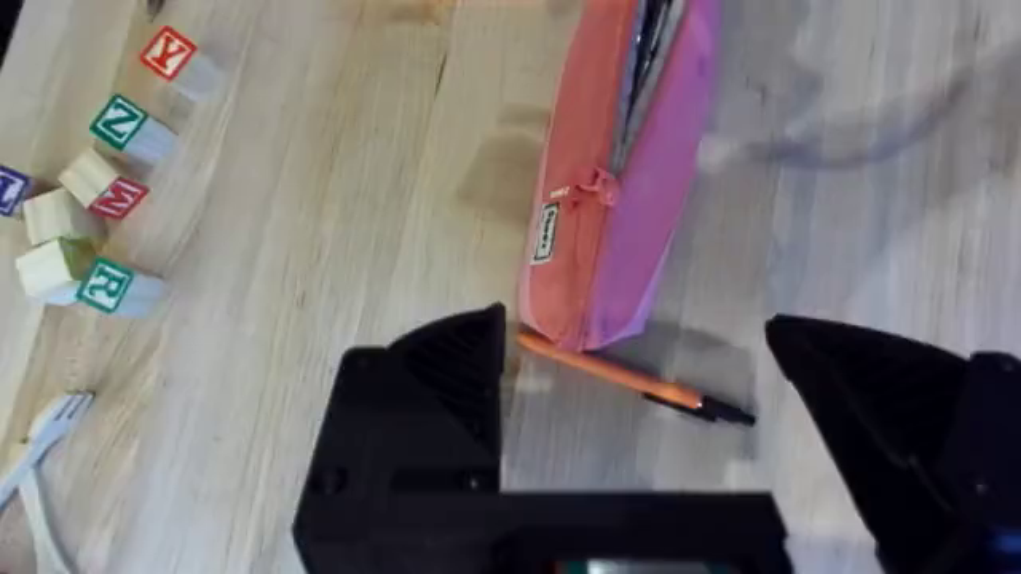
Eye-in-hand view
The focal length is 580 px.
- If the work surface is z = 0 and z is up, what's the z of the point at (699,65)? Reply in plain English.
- It's 2.8 inches up.
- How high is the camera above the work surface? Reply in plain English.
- The camera is at 14.2 inches.
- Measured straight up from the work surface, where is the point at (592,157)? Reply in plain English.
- Its height is 3.6 inches.
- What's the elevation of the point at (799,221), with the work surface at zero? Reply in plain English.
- Its height is 0.0 inches.
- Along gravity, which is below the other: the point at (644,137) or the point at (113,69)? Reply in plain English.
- The point at (113,69) is lower.
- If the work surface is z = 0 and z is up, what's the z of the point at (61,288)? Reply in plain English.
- It's 1.0 inches up.
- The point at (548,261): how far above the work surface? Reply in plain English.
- Its height is 2.1 inches.
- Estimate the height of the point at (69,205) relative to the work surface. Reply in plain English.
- Its height is 1.1 inches.
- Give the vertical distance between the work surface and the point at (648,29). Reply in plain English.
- Its height is 3.6 inches.
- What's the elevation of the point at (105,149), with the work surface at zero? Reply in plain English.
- Its height is 0.7 inches.
